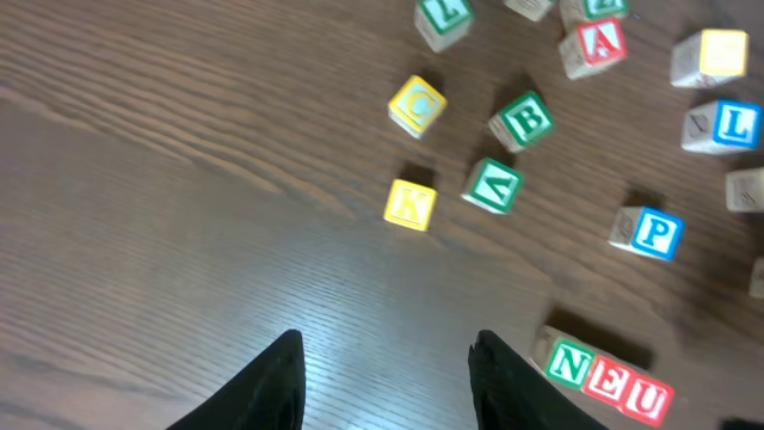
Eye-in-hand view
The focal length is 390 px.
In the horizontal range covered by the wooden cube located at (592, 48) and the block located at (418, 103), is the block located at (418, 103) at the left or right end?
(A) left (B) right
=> (A) left
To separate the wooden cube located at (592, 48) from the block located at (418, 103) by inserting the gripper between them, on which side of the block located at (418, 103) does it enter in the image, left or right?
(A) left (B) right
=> (B) right
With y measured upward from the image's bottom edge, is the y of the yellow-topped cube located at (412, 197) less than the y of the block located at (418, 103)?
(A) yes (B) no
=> (A) yes
